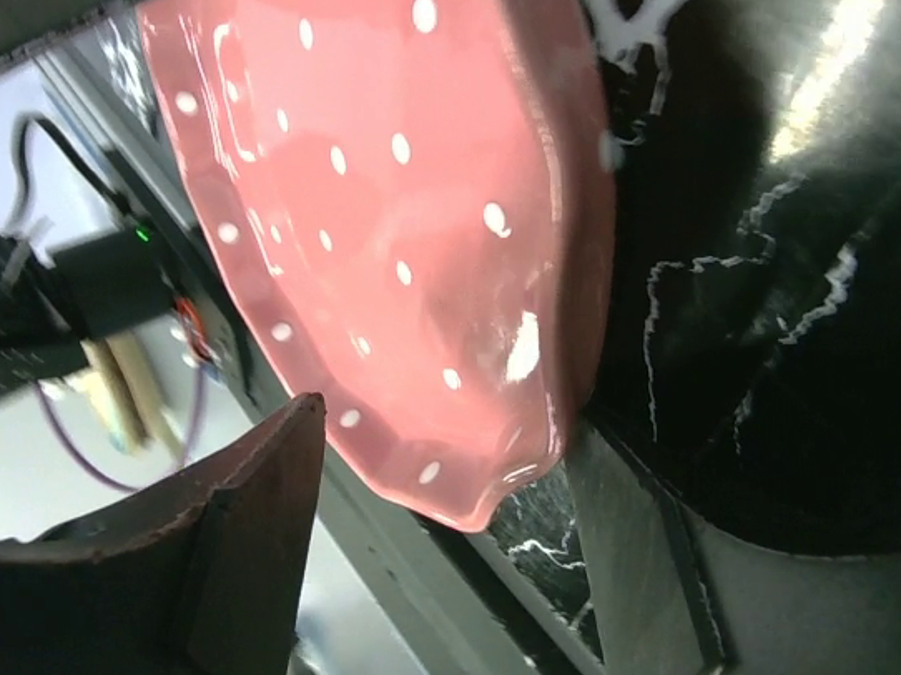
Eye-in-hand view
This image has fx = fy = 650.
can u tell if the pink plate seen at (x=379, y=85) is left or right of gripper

left

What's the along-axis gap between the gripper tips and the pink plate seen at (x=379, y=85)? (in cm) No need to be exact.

5 cm

